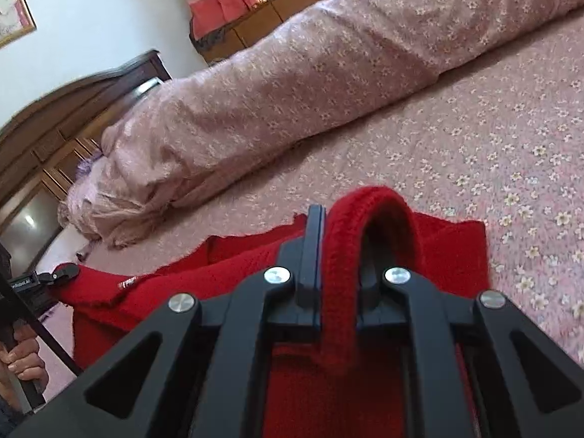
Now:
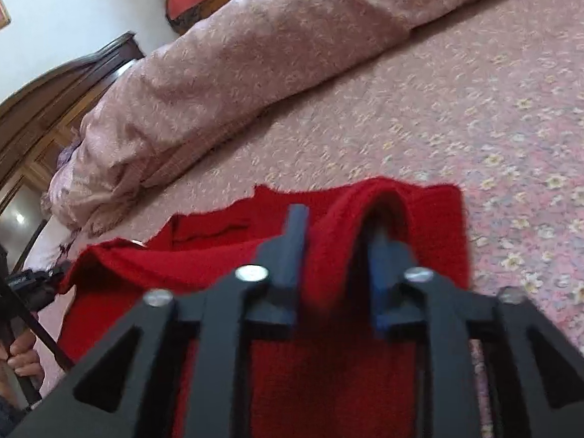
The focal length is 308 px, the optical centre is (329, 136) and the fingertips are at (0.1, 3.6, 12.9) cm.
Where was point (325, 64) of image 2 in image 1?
[359, 103]
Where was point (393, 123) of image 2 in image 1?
[423, 163]
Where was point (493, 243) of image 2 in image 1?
[509, 270]
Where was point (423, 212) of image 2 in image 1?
[450, 242]
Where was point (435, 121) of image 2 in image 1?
[462, 163]
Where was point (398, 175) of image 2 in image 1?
[429, 211]
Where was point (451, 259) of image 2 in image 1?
[474, 282]
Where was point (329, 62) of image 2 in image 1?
[363, 102]
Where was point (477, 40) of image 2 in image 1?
[500, 87]
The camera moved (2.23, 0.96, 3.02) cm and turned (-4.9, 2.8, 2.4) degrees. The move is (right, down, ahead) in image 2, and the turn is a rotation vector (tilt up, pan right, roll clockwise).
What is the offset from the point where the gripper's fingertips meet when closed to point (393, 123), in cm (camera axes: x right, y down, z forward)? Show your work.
In image 1: (423, 163)
Lens distortion: too large to triangulate
Depth by eye ≈ 26.0 cm
Right of the camera = (x - centre x) · depth / focal length = (393 - 329) · 26.0 / 308 = 5.4 cm
Down from the camera = (y - centre y) · depth / focal length = (123 - 136) · 26.0 / 308 = -1.1 cm
From the fingertips = (right, down, depth) - fingertips = (5.4, -1.1, 26.0) - (0.1, 3.6, 12.9) = (5.3, -4.7, 13.1) cm
If I closed now, would that point be between the fingertips? no
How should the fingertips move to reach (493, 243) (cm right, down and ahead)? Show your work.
In image 1: (509, 270)
Lens distortion: too large to triangulate
Depth by eye ≈ 13.6 cm
Right of the camera ≈ 8.5 cm
Down from the camera ≈ 5.6 cm
From the fingertips = (right, down, depth) - fingertips = (8.5, 5.6, 13.6) - (0.1, 3.6, 12.9) = (8.4, 2.0, 0.7) cm
If I closed now, would that point be between the fingertips? no
